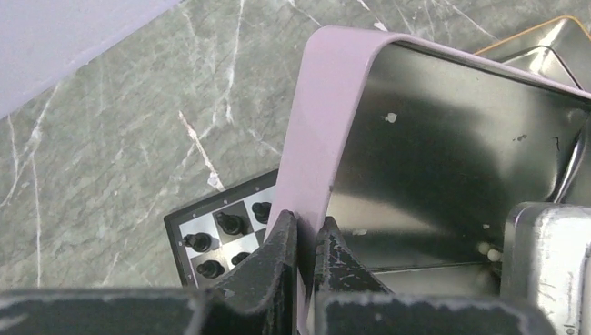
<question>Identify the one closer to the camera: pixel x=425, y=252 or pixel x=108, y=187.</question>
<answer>Pixel x=425, y=252.</answer>
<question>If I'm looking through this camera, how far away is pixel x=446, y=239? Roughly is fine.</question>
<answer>7 inches.</answer>
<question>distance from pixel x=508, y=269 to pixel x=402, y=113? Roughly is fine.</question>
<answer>3 inches.</answer>
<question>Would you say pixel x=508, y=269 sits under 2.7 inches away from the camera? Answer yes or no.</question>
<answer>No.</answer>
